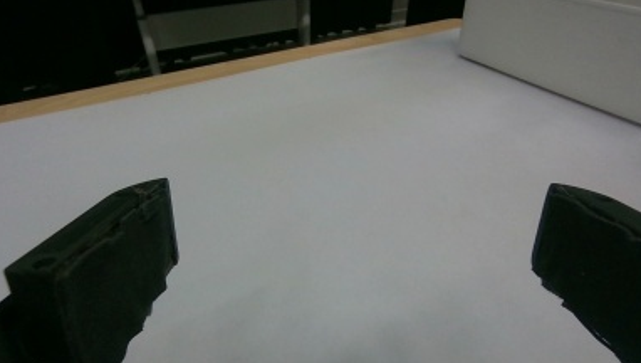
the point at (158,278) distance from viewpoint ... 8.0cm
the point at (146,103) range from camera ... 36.8cm
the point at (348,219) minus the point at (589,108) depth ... -13.2cm
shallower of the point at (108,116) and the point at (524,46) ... the point at (108,116)
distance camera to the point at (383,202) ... 25.4cm
